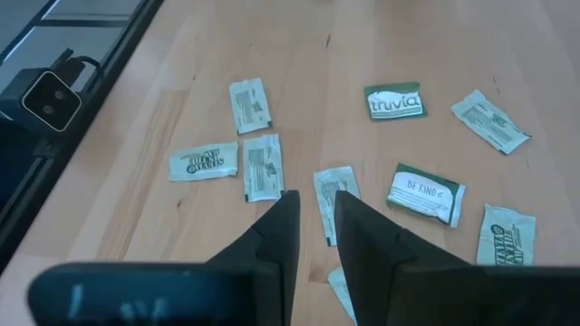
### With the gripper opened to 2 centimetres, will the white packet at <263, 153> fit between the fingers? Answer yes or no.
no

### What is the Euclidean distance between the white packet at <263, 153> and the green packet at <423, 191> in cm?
Just about 13.4 centimetres.

